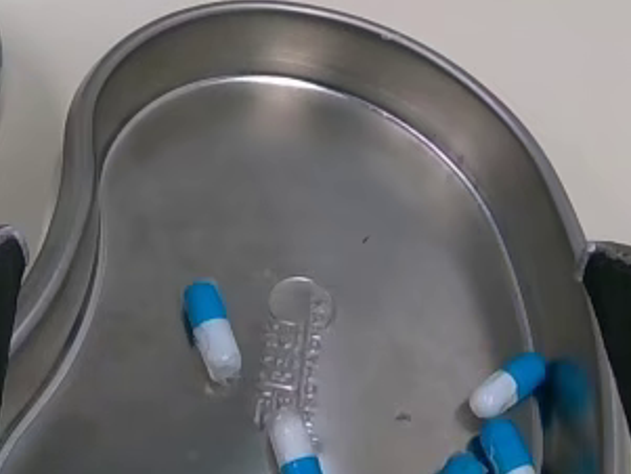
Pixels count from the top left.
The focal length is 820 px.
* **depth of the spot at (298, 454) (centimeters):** 15.9
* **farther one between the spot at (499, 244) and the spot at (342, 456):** spot at (499, 244)
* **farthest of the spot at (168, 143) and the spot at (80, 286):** spot at (168, 143)
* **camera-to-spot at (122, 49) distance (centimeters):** 19.0
